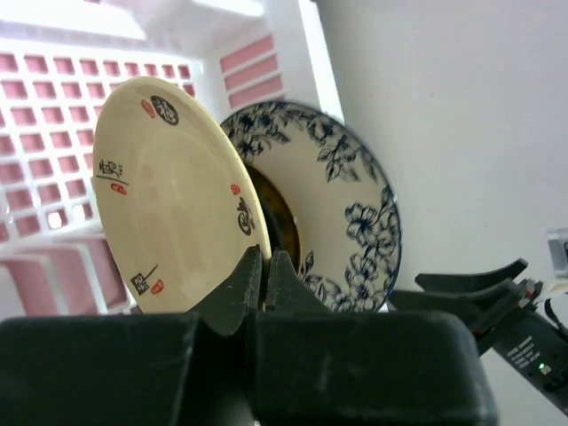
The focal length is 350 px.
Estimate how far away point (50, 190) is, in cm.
27.0
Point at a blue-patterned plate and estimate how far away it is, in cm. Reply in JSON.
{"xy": [334, 186], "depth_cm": 29.0}
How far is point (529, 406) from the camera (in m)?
0.666
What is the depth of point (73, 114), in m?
0.287
